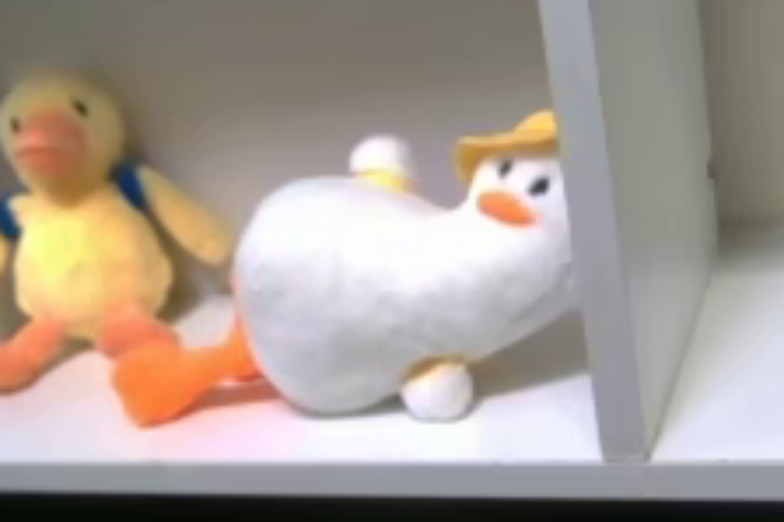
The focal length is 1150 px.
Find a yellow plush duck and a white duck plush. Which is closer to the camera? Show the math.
Yellow plush duck: at (92, 275), depth: about 47.1 cm
White duck plush: at (397, 289), depth: about 34.7 cm
Depths: 34.7 < 47.1
Answer: white duck plush
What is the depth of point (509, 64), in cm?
45.1
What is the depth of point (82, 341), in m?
0.485
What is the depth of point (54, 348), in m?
0.475
